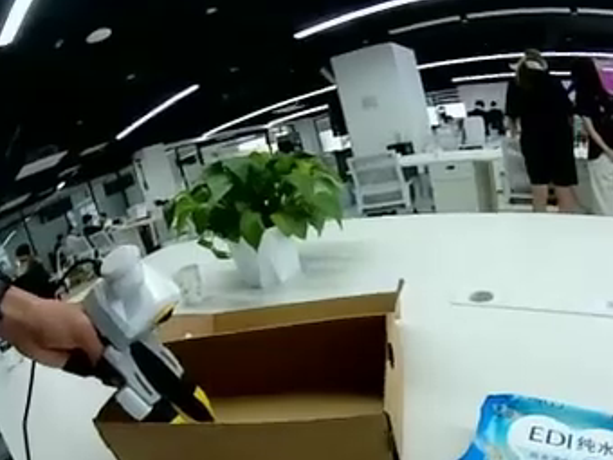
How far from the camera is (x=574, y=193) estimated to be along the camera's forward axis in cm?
233.9

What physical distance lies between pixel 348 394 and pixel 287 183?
1.555 feet

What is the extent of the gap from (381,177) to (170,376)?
3268 mm

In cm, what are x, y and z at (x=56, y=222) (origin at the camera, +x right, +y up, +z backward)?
(-373.8, 35.9, -491.9)

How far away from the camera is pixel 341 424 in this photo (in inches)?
9.29

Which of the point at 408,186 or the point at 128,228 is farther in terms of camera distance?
the point at 128,228

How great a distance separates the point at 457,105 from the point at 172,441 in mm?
6462

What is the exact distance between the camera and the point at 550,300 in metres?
0.48

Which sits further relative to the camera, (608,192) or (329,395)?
(608,192)

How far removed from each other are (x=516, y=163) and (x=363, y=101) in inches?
119.25

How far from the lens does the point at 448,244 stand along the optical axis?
834 mm

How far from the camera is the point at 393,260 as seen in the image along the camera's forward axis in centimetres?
79.7

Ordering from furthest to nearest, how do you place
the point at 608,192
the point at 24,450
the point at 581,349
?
the point at 608,192 → the point at 24,450 → the point at 581,349

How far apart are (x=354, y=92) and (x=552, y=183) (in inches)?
141.53

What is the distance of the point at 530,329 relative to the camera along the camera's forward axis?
16.63 inches

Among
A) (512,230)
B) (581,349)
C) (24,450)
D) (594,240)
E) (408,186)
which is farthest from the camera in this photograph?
(408,186)

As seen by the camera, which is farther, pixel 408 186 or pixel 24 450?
pixel 408 186

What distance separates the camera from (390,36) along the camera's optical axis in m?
5.09

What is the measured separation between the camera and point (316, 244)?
1.09 m

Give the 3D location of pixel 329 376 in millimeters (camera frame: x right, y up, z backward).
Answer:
(25, -161, -400)

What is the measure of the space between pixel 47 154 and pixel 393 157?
14.809 feet

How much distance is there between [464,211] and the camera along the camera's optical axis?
10.131ft

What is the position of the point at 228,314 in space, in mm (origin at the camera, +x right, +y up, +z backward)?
(-125, -131, -584)
